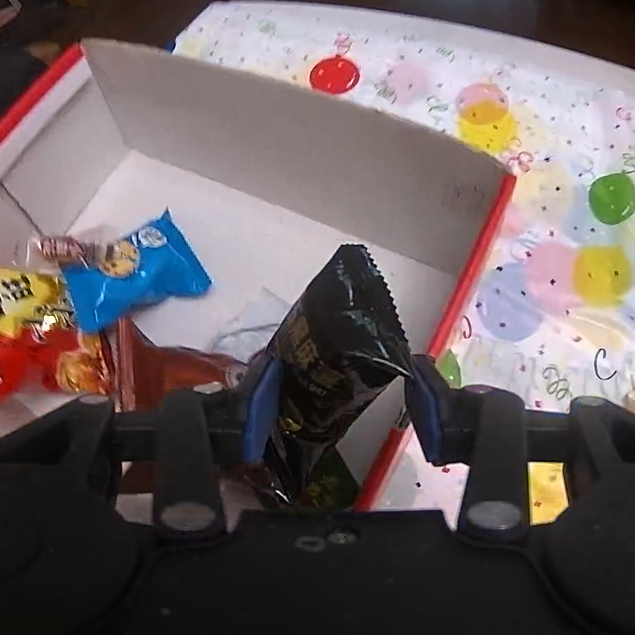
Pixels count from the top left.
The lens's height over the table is twenty-eight centimetres.
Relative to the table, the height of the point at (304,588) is twenty-two centimetres.
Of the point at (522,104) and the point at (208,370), the point at (522,104) is lower.
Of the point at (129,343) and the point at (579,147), the point at (579,147) is lower.
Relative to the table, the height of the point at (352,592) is twenty-two centimetres.
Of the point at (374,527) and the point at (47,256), the point at (374,527) is higher.
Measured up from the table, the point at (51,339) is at five centimetres.
